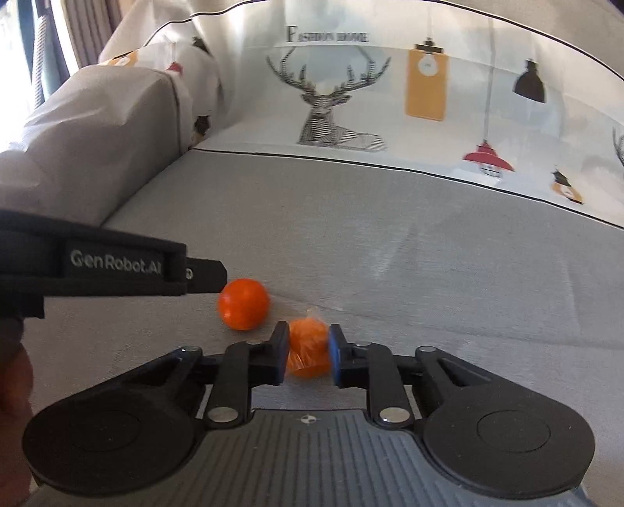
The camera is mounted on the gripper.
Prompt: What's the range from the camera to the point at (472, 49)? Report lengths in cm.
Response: 29.1 cm

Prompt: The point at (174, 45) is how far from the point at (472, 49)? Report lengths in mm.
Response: 463 mm

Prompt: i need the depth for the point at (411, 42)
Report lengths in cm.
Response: 32.0 cm

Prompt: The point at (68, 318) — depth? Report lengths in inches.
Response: 8.4 in

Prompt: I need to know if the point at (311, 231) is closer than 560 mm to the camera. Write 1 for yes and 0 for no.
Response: 1

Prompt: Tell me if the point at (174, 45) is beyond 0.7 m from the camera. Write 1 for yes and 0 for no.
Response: 0

